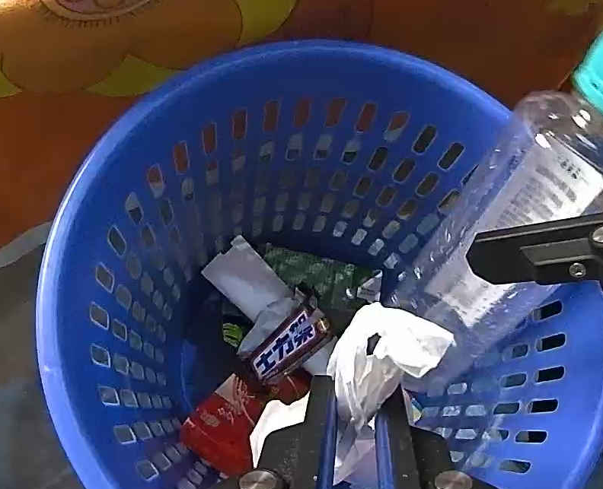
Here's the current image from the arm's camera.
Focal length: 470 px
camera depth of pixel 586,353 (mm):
191
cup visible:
N
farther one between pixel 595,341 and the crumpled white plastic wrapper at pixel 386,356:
pixel 595,341
